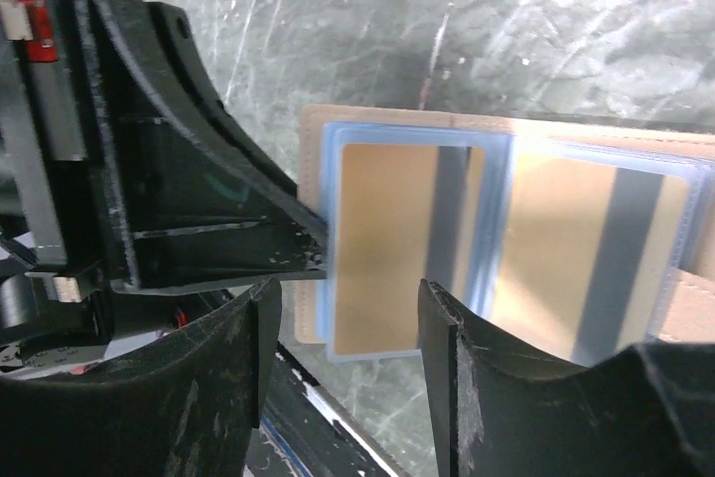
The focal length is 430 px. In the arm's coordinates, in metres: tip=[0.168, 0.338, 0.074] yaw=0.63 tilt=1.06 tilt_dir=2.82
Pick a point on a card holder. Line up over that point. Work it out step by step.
Card holder: at (712, 308)
Spot straight below the gripper: (408, 278)
Gap right in the picture ~ 0.092 m
Gap up in the picture ~ -0.001 m
Picture right, in the arm's axes = (cos(yaw), sin(yaw)) = (cos(0.63), sin(0.63)) = (0.808, 0.589)
Picture up, in the arm's axes = (-sin(yaw), cos(yaw)) = (-0.589, 0.808)
Move = gap right * picture right + gap up * picture up = 0.092 * (0.808, 0.589) + (-0.001) * (-0.589, 0.808) = (0.075, 0.053) m
Goal = tip + move = (0.168, 0.338) + (0.075, 0.053) = (0.243, 0.391) m
Length of the move = sqrt(0.075**2 + 0.053**2) = 0.092 m
Lined up before moving (within 0.02 m)? 0.092 >= 0.02, so no
